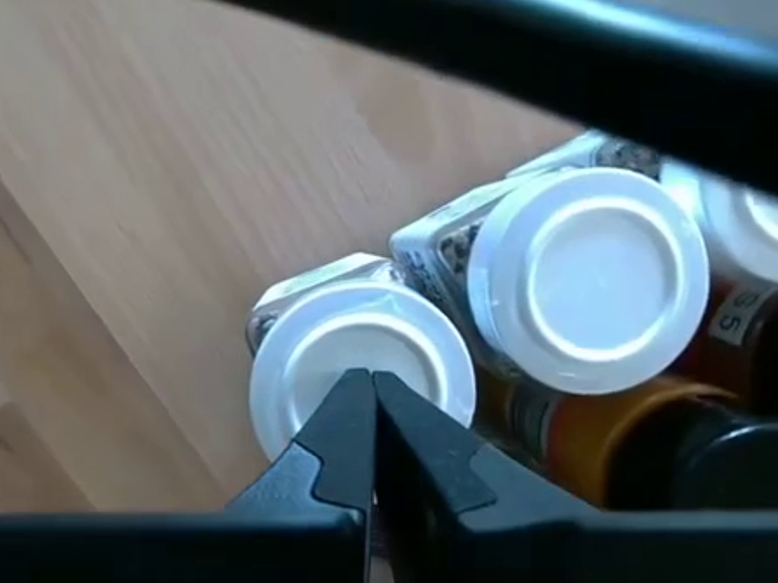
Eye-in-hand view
<question>Looking at this photo, what's the depth of the white-lidded jar located at (589, 268)?</question>
<answer>About 10.2 centimeters</answer>
<question>Does the white-lidded jar located at (589, 268) surpass 2 centimeters in width?</question>
<answer>Yes</answer>
